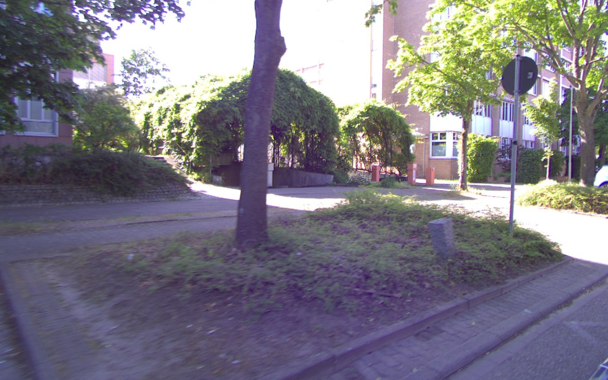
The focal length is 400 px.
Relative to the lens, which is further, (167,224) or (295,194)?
(295,194)

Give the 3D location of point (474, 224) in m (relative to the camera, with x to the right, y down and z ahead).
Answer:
(2.60, 0.51, 6.28)

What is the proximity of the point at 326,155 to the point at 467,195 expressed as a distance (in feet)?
30.2

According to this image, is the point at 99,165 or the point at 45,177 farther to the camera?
the point at 99,165

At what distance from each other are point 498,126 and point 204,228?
36655 mm

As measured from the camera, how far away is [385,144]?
30797 mm

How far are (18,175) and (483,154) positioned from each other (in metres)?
27.7

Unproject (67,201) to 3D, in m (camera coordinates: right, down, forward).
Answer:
(-6.09, 0.28, 10.19)

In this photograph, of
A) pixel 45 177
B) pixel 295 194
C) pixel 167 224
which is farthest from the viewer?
pixel 295 194

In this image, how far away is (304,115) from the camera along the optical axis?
21514mm

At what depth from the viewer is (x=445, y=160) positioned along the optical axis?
3352cm

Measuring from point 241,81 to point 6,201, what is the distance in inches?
461

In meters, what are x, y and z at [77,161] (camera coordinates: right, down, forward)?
(-6.36, -0.77, 11.03)

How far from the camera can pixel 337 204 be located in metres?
8.08

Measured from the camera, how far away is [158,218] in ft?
27.1

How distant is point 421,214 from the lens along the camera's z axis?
717cm

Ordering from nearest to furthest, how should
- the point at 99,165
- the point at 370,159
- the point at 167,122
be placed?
the point at 99,165, the point at 167,122, the point at 370,159

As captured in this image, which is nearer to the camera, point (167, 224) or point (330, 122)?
point (167, 224)

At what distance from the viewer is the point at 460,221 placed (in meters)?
6.79

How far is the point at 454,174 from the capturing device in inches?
1309

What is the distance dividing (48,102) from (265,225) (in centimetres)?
795

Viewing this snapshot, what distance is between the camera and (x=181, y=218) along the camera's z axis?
8374mm

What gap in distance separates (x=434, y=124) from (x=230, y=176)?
17598 millimetres
